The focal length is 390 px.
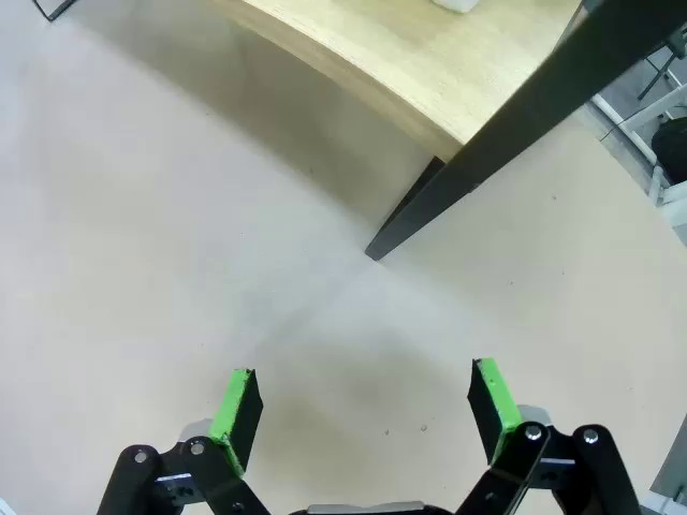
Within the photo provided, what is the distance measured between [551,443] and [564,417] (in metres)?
0.229

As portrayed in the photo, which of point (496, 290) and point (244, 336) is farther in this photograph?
point (496, 290)

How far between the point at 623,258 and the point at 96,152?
1.498 feet

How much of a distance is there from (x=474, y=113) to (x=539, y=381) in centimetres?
23.7

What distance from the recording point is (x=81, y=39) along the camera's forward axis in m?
0.257

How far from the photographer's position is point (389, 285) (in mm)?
261

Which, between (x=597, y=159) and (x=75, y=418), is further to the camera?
(x=597, y=159)

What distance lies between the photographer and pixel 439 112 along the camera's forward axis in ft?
0.348

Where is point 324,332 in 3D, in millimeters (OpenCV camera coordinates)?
(-13, 44, 253)

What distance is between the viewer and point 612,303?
28.3 cm

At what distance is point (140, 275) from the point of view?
9.54 inches

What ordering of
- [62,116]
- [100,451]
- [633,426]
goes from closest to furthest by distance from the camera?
[100,451] → [62,116] → [633,426]

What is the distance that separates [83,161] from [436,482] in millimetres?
362

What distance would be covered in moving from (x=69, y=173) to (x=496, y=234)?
0.335 meters

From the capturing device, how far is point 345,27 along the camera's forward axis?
4.22 inches

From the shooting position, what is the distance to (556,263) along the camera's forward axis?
27.9 centimetres

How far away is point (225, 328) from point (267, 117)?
154mm

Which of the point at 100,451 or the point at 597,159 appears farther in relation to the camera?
the point at 597,159

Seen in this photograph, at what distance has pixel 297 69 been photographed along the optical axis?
10.84 inches

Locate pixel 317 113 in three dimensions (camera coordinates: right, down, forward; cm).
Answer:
(-2.0, -11.3, 27.2)

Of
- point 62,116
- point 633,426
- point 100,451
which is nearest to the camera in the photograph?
point 100,451

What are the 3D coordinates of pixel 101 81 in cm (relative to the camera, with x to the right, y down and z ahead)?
(-20.5, -15.6, 25.5)

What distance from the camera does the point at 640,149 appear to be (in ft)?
3.459
